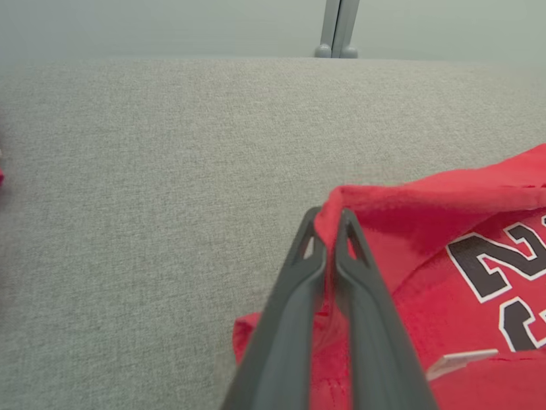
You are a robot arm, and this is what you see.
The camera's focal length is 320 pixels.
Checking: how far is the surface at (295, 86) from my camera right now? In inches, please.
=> Approx. 12.9 inches.
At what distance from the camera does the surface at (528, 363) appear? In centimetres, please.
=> Approx. 15.4 centimetres.
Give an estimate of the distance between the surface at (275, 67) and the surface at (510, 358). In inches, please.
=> Approx. 13.5 inches.
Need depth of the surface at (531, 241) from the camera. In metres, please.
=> Approx. 0.204 metres.
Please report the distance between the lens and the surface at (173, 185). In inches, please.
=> Approx. 8.8 inches.
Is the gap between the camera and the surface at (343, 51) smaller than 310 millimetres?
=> No.
